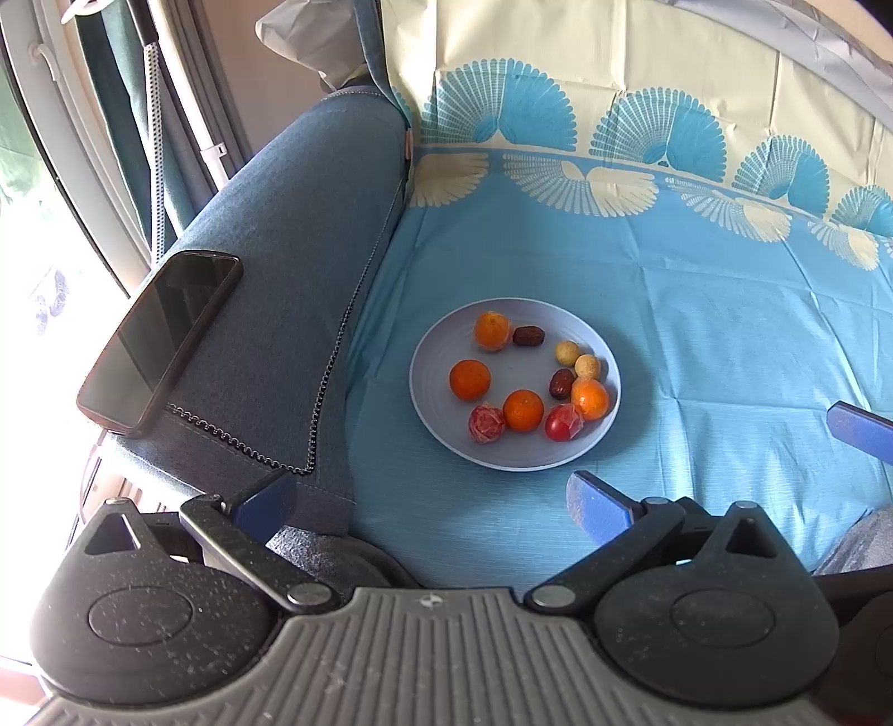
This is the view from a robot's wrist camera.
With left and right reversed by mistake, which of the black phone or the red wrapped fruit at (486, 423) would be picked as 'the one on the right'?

The black phone

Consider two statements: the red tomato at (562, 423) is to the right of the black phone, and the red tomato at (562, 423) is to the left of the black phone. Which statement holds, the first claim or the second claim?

The first claim

